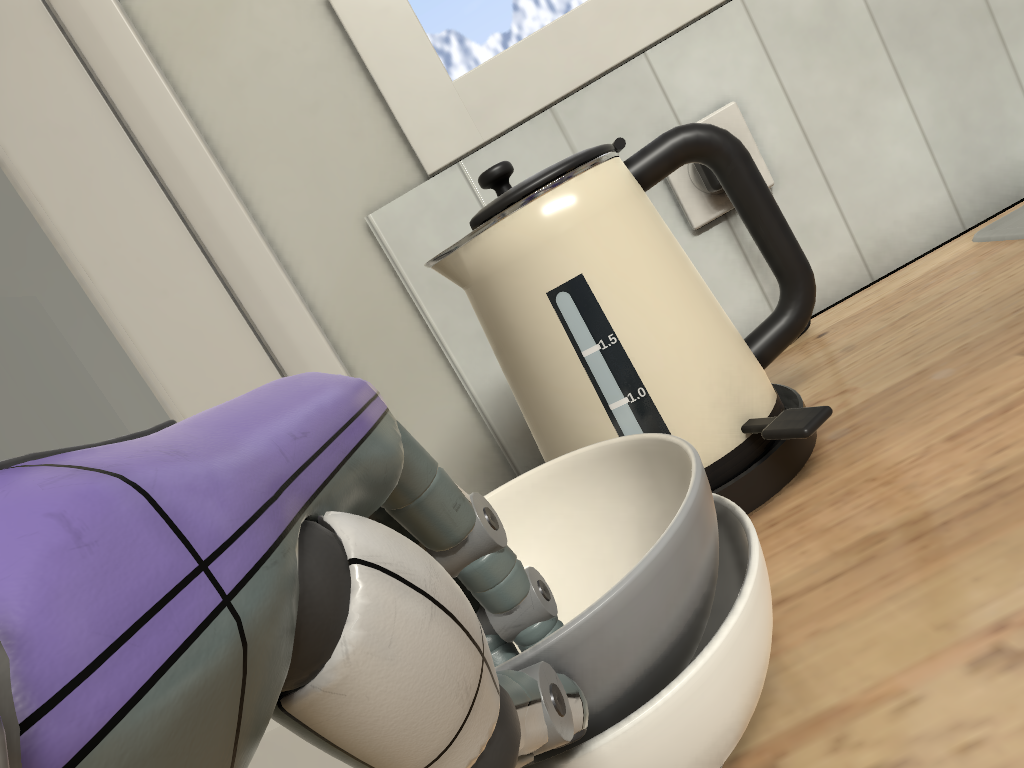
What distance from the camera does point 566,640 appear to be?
0.165 meters

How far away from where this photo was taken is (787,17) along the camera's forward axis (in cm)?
58.8

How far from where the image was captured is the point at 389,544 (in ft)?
0.305

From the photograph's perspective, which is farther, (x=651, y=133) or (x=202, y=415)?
(x=651, y=133)

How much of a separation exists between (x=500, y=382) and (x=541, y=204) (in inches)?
11.35

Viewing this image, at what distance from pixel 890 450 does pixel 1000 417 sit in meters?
0.051

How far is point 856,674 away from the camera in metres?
0.233

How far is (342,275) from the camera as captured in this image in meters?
0.622

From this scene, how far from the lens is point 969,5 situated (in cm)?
59.1

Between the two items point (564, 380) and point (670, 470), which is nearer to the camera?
point (670, 470)

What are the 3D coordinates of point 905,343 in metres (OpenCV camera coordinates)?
(0.277, -0.028, 0.465)

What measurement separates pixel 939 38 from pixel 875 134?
0.319ft

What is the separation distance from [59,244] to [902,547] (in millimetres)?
710

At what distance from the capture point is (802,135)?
60.5 centimetres

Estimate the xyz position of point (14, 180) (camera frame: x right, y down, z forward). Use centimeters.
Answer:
(-46.2, -18.9, 61.4)

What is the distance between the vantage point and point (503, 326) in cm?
39.7

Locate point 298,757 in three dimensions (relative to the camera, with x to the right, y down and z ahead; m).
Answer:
(-0.230, 0.402, 0.712)

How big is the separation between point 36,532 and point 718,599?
9.85 inches

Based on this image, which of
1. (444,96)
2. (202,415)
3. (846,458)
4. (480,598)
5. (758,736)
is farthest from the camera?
(444,96)

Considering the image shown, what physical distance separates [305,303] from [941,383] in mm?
510

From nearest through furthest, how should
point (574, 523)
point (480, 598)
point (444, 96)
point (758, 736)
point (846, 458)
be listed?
point (480, 598) < point (758, 736) < point (574, 523) < point (846, 458) < point (444, 96)

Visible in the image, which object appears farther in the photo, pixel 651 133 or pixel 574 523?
pixel 651 133

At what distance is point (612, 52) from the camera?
1.922 ft
